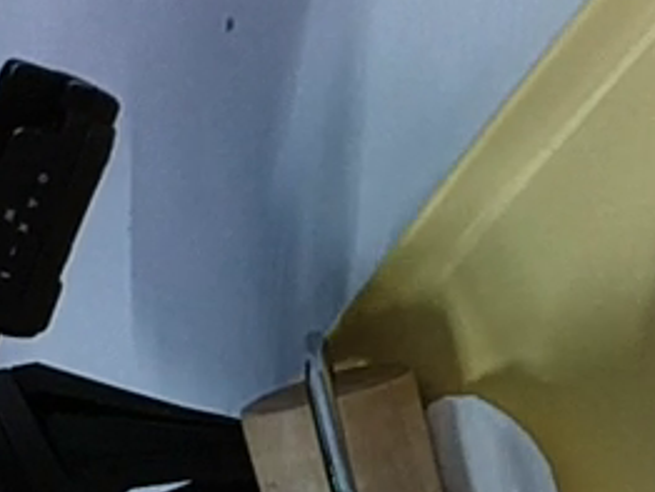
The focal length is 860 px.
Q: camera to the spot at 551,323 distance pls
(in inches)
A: Approx. 6.5 in.
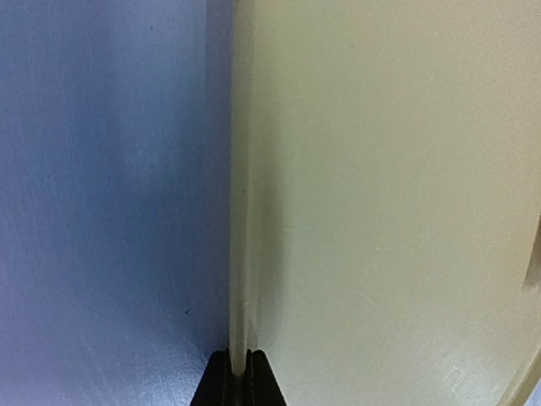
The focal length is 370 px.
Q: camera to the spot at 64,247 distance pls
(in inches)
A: Approx. 2.9 in.
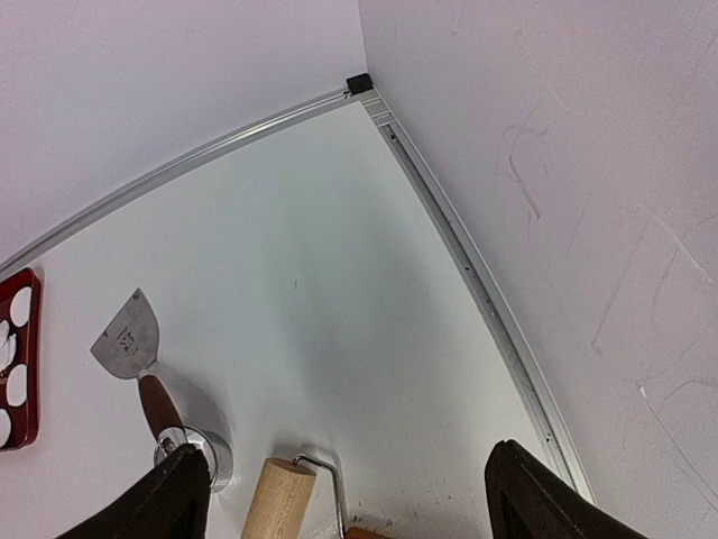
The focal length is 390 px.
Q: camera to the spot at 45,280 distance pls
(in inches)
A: Approx. 16.0 in.
